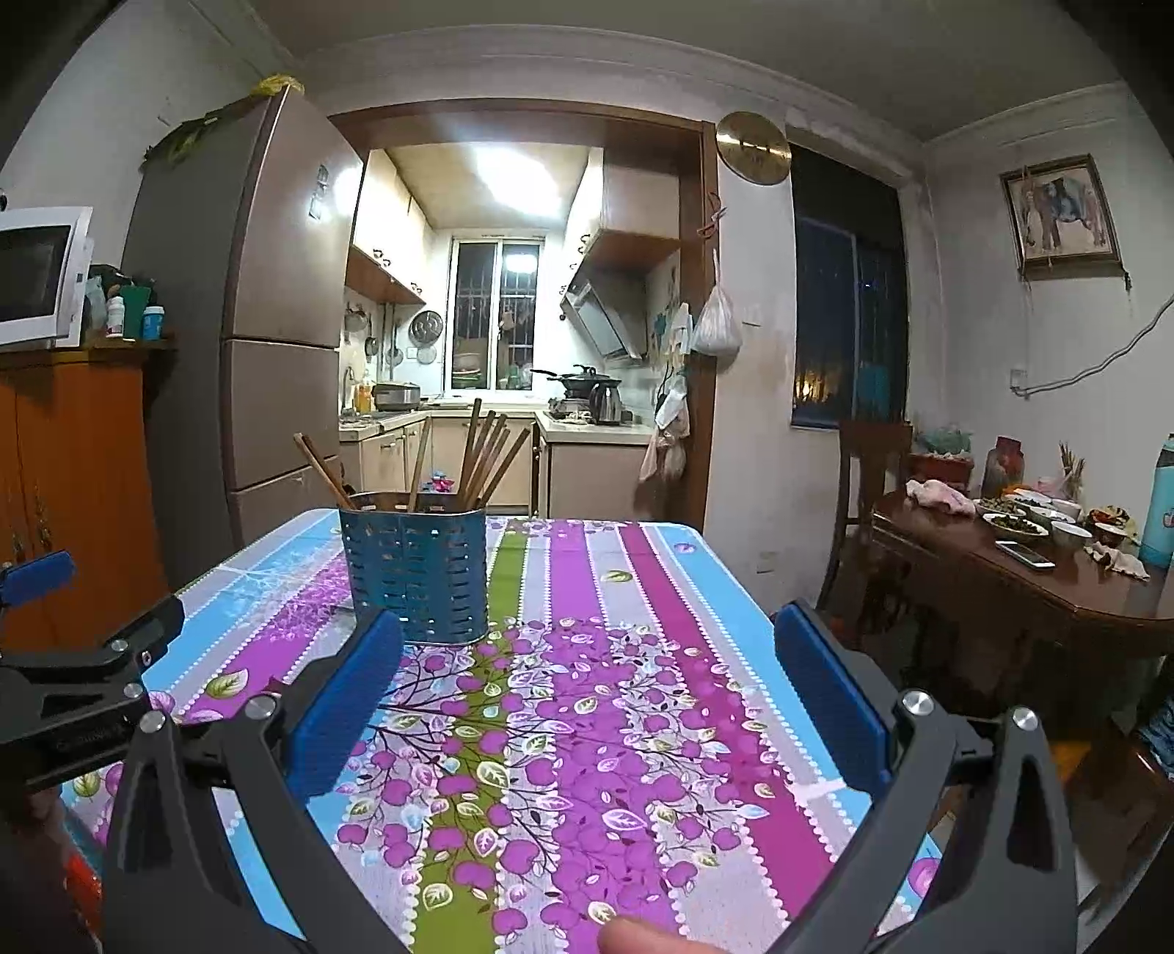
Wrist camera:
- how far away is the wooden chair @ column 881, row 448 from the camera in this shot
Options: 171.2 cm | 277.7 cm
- 171.2 cm
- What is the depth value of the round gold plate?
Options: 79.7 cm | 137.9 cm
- 137.9 cm
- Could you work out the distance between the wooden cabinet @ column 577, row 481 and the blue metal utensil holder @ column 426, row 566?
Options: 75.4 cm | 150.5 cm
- 150.5 cm
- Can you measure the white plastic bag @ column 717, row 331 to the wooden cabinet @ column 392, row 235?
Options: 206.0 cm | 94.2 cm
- 206.0 cm
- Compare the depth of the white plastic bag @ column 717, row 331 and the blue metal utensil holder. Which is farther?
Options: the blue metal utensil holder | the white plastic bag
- the white plastic bag
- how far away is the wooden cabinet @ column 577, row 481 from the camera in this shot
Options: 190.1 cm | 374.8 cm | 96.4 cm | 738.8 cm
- 190.1 cm
